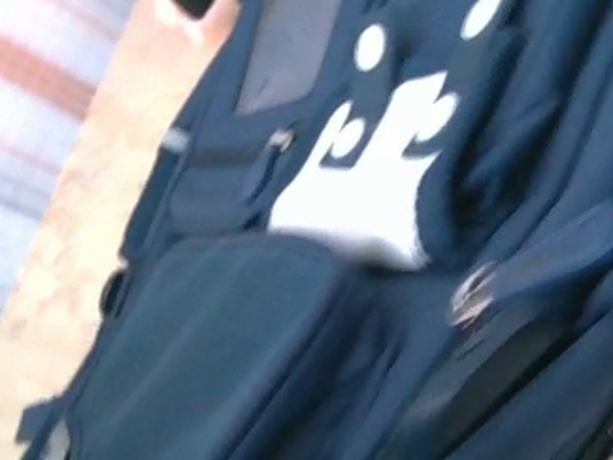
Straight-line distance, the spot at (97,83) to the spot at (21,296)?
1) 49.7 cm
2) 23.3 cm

2

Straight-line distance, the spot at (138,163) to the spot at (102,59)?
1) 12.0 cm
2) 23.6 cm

2

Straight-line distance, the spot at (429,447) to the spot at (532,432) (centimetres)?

1.6 cm

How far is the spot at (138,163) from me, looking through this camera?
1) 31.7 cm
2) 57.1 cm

2

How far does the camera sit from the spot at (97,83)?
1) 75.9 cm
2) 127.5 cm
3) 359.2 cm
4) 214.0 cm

1

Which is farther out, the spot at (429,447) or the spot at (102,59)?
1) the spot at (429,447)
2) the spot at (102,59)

2

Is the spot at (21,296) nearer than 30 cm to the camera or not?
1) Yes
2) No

2

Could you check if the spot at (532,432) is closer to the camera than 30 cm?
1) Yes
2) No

1

